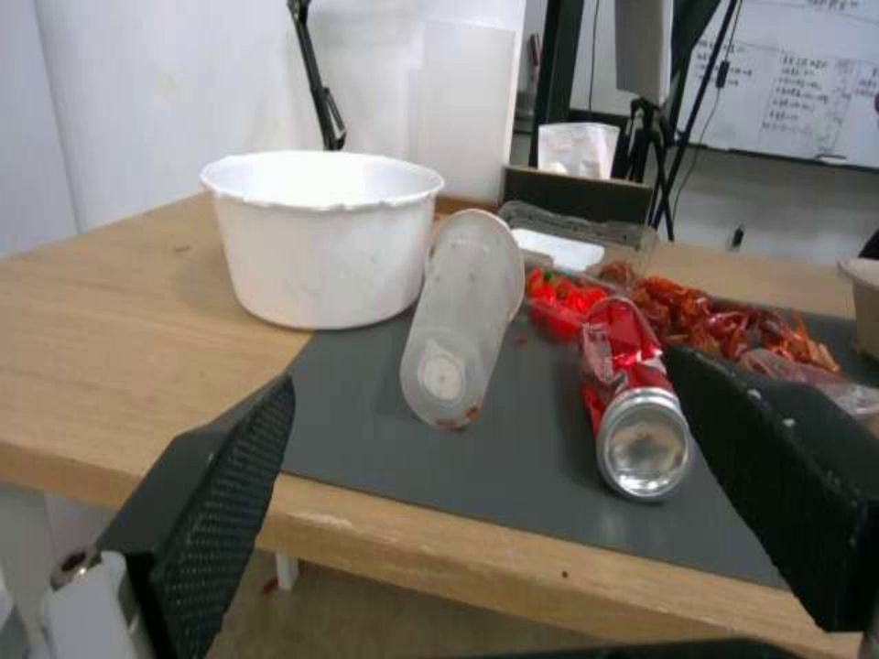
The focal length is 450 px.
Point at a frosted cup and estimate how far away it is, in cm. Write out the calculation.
Location: (474, 271)
Edges: (416, 307), (505, 330)
Span in pixels = √((505 − 416)² + (330 − 307)²) = 92 px
Real span ≈ 6.9 cm
Distance = focal length × real span / span in pixels = 450 × 6.9 / 92 = 33.8 cm
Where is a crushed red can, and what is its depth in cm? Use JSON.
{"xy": [639, 424], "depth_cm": 24.9}
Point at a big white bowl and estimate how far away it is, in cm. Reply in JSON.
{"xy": [325, 230], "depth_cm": 34.9}
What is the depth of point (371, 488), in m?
0.25
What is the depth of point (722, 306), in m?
0.47
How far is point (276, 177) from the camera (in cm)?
50.0
